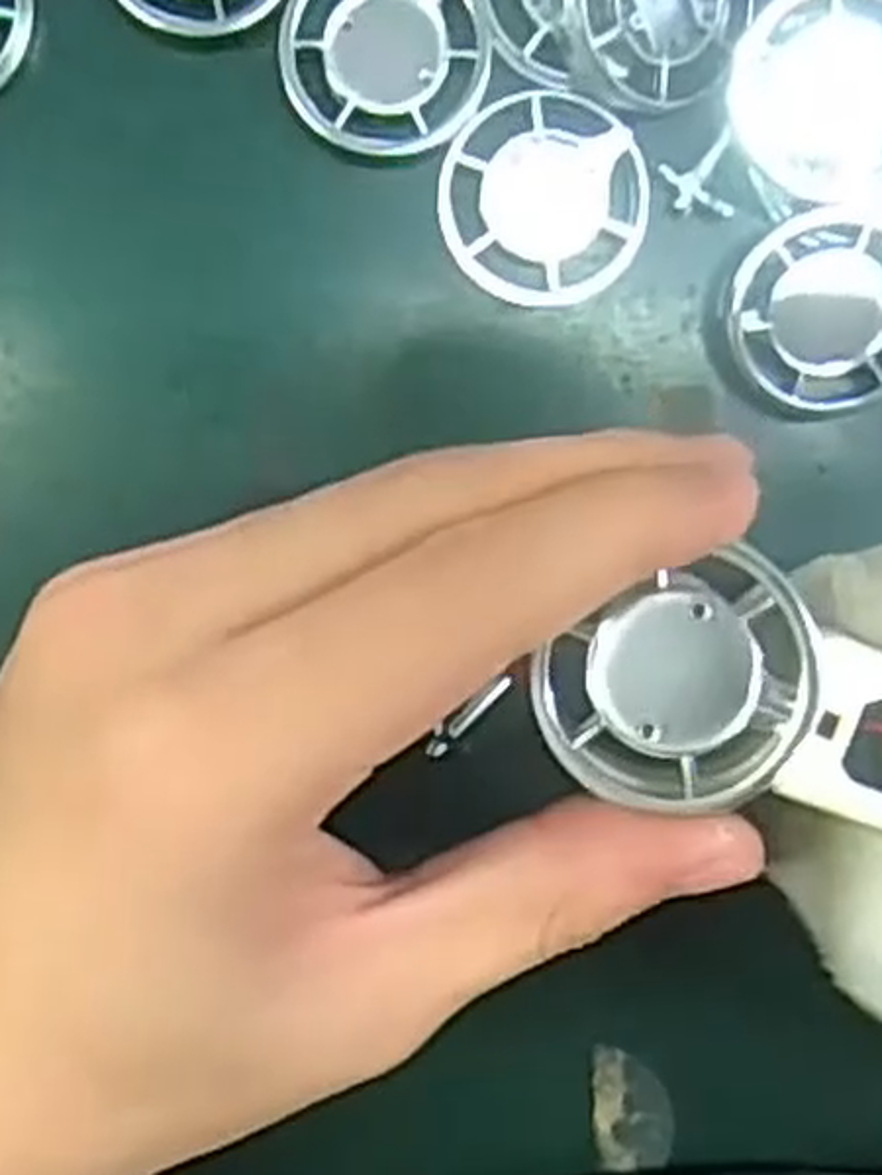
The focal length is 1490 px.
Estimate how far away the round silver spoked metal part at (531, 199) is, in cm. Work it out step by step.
Edges: (543, 89), (543, 309)
Real span ≈ 4.1 cm
Apparent span = 309 − 89 = 220 px
Distance = focal length × real span / apparent span = 1490 × 4.1 / 220 = 27.8 cm
